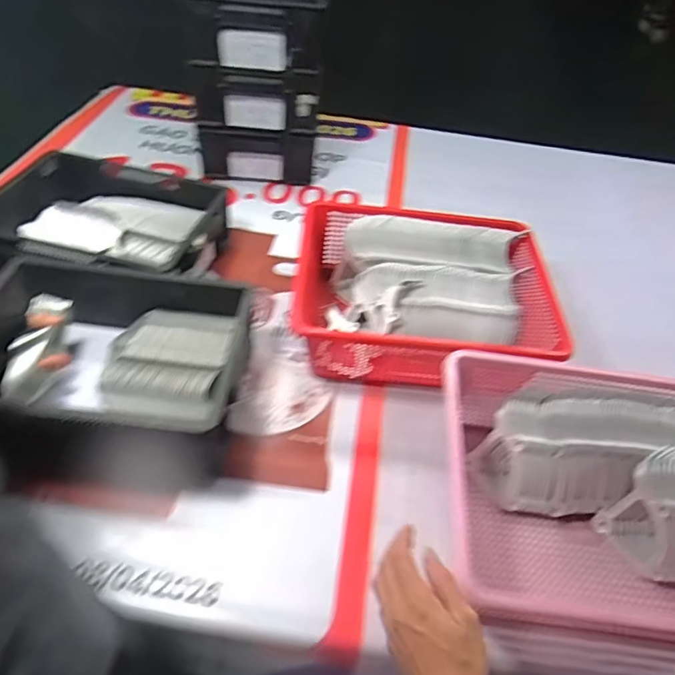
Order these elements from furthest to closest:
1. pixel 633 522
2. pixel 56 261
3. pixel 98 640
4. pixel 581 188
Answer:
1. pixel 581 188
2. pixel 56 261
3. pixel 633 522
4. pixel 98 640

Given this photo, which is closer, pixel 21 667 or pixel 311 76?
pixel 21 667

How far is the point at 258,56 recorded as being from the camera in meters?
0.930

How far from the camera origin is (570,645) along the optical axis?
0.554 meters

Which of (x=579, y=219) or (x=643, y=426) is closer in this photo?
(x=643, y=426)

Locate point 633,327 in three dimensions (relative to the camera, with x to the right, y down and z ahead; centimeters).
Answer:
(104.0, -3.6, 181.1)

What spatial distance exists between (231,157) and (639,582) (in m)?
1.006

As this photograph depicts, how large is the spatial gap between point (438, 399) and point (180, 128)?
3.015 feet

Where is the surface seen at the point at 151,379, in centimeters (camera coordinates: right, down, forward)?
(-25.3, 5.7, 70.1)

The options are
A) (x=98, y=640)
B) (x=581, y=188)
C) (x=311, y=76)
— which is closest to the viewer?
(x=98, y=640)

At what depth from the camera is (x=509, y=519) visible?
0.641 m

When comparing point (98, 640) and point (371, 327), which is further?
point (371, 327)

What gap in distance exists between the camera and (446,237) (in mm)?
878

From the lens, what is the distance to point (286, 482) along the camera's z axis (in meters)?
0.657

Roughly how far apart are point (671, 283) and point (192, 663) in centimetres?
179.2

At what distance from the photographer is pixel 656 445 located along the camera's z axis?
646 millimetres

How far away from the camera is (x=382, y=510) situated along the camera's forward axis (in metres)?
0.636

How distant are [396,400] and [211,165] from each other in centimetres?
67.1

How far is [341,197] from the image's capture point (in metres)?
1.111

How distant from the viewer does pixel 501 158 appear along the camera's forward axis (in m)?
1.438

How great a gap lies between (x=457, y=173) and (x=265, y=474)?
1.103 m

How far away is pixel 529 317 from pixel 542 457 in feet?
0.816

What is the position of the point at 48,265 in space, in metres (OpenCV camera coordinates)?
(-0.410, -0.102, 0.732)
